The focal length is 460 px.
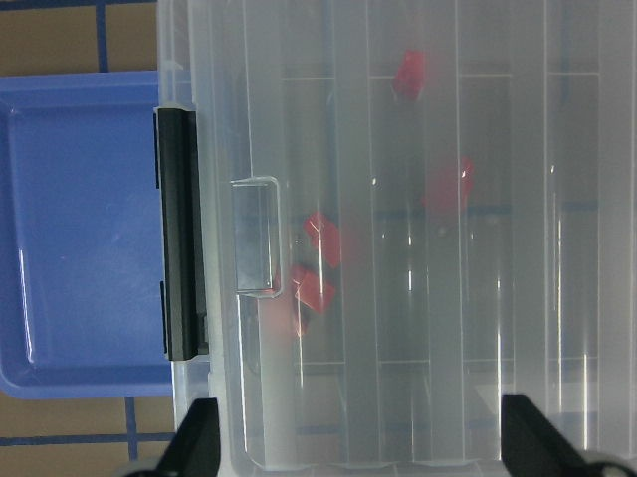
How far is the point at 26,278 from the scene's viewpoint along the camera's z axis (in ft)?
1.645

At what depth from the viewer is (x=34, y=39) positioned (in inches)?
19.05

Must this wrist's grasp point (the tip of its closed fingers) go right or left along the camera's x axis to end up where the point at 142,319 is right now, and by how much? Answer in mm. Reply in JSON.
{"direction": "left", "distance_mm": 209}

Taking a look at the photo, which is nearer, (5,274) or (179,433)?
(179,433)

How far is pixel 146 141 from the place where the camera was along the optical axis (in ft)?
1.606

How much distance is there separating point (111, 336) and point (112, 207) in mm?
143

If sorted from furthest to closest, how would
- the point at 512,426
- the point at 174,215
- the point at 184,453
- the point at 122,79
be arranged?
the point at 122,79 → the point at 174,215 → the point at 512,426 → the point at 184,453

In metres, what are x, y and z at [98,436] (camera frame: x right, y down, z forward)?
(-0.253, 0.225, 0.517)

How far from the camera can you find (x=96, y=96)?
475mm

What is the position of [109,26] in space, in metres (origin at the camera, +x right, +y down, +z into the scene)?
(-0.224, -0.223, 0.483)

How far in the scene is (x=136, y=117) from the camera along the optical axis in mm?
487

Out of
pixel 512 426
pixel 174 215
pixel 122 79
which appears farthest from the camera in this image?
pixel 122 79

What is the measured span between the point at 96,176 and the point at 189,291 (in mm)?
249

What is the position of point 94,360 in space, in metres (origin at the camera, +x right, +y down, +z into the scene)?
(-0.254, 0.136, 0.510)

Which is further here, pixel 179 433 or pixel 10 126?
pixel 10 126

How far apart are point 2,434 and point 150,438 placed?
169 millimetres

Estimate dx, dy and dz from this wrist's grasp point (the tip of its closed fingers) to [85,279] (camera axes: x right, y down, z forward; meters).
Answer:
(-0.271, -0.012, 0.341)

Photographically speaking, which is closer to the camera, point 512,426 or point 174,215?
point 512,426

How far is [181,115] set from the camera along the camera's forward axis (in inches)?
12.30

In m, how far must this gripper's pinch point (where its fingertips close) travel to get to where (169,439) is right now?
0.435

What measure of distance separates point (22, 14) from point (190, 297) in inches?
15.43

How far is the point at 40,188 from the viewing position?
494 millimetres

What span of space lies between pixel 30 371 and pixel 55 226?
0.162m

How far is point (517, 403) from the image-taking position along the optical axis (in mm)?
141

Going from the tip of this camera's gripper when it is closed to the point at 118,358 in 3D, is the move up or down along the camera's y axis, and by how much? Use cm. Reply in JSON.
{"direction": "down", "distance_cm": 7.5}

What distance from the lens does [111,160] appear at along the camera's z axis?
1.612 ft

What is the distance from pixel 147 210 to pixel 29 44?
8.43 inches
